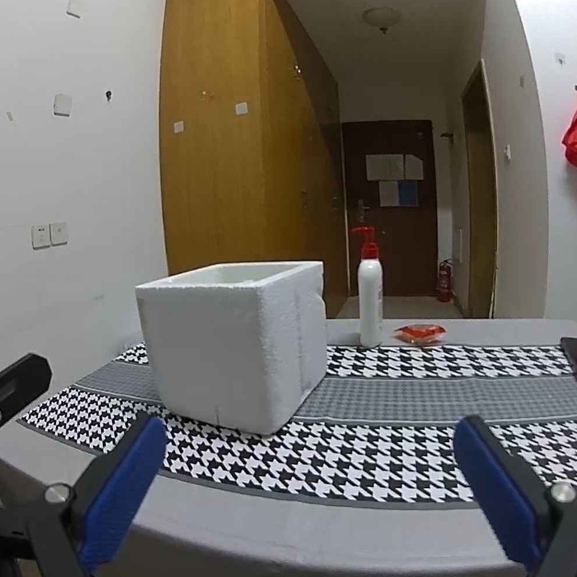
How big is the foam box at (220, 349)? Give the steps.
Actual size ≈ 22.7 cm
Edges: (147, 354), (326, 344)
Size in pixels = √((326 - 147)² + (354 - 344)²) = 179 px
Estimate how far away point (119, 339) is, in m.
1.466
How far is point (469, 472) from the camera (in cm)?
9.4
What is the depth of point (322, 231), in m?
2.864
